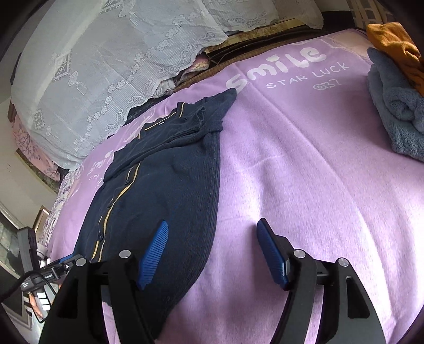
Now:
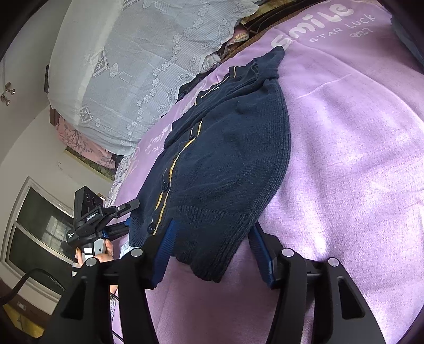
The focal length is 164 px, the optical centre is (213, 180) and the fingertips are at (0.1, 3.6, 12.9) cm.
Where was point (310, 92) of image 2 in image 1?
[249, 166]
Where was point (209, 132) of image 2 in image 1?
[143, 184]
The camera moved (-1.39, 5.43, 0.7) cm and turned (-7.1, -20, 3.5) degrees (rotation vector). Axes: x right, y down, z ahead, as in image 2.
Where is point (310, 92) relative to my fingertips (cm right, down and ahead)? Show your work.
In image 1: (249, 166)
Lens distortion: too large to triangulate
Depth ≈ 13.0 cm
Right of the camera ≈ 10.1 cm
Down from the camera ≈ -9.2 cm
Offset = (right, down, depth) − fingertips = (10.1, -9.2, 13.0) − (0.1, 3.6, 12.9) = (10.0, -12.8, 0.1) cm
Between the fingers? no
